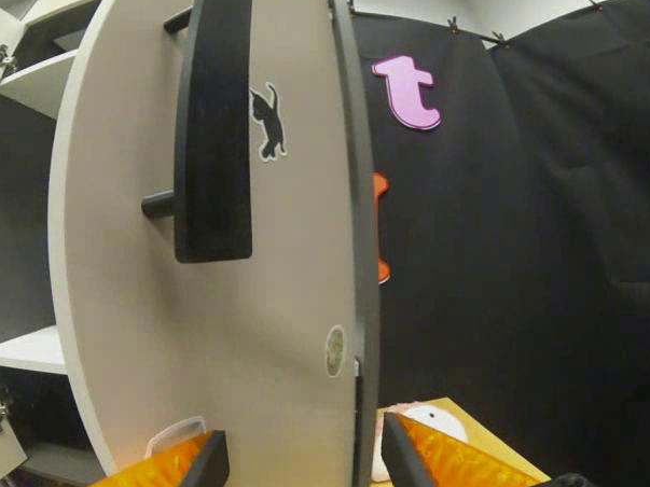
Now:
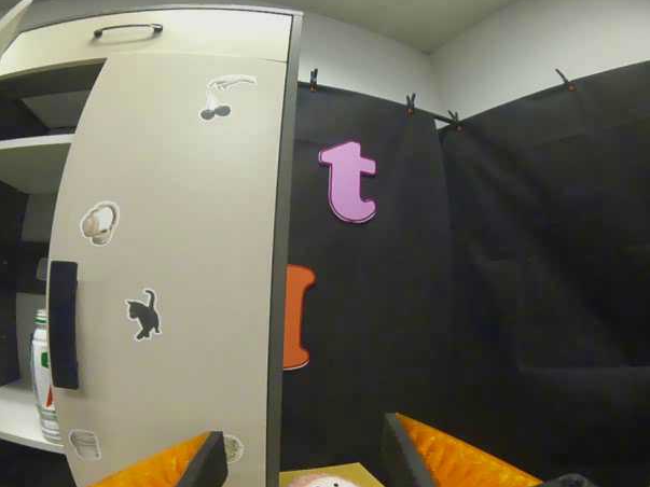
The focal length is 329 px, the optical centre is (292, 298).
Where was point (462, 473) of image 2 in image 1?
on the gripper
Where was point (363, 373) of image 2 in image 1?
[455, 288]
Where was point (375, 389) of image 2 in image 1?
[468, 307]
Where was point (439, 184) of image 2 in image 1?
[498, 95]
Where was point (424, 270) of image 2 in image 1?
[503, 177]
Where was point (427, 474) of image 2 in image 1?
on the gripper
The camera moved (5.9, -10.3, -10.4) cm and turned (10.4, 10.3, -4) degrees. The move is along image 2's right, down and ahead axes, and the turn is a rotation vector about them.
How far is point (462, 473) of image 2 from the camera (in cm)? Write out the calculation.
Match in image 1: it moves with the camera, so can't triangulate
Estimated depth ≈ 8.3 cm
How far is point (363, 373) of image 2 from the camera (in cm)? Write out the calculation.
Match in image 1: (455, 288)
Lens distortion: too large to triangulate
Estimated depth ≈ 85.6 cm
